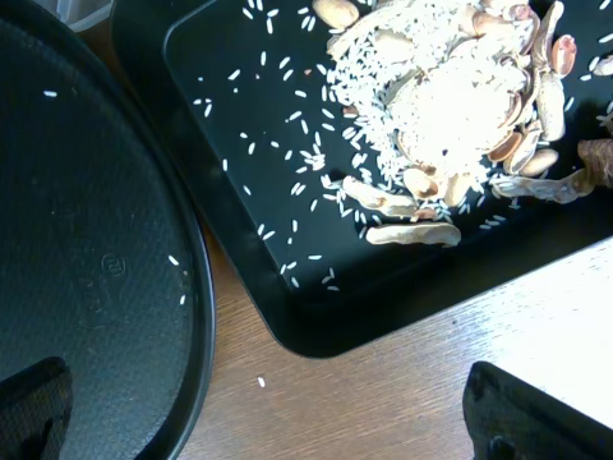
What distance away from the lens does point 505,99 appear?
0.205 m

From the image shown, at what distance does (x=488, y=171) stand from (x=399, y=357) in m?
0.114

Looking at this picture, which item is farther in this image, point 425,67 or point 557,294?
point 557,294

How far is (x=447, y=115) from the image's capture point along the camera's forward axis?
0.206 m

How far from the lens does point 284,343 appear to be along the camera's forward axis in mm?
197

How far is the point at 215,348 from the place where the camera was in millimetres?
240

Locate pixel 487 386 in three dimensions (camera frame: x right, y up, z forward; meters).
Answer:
(0.037, -0.032, 0.089)

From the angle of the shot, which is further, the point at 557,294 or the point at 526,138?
the point at 557,294

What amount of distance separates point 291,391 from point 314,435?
0.033 m

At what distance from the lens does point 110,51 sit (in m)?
0.197

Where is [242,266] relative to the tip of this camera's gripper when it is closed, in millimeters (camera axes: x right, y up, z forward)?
(-21, 17, 101)

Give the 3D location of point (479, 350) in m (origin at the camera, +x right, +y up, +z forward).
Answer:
(0.098, -0.069, 0.246)

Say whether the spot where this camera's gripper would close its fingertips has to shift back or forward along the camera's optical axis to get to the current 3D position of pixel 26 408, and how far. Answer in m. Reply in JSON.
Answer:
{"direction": "back", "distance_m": 0.022}

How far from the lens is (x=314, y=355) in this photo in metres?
0.197

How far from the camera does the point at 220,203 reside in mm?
206

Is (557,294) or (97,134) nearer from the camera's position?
(97,134)

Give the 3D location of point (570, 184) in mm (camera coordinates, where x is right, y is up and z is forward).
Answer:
(129, 22, 216)

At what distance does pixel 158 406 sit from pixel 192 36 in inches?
8.44

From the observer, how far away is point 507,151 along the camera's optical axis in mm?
212

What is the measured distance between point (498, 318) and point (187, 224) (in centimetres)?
18.0

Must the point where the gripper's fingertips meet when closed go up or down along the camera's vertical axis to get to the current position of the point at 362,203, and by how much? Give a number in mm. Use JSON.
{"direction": "up", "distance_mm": 48}

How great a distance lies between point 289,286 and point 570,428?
17.1 cm

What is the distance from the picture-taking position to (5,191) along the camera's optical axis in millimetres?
217

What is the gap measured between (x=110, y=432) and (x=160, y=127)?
0.199m

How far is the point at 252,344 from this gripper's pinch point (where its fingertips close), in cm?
15.5
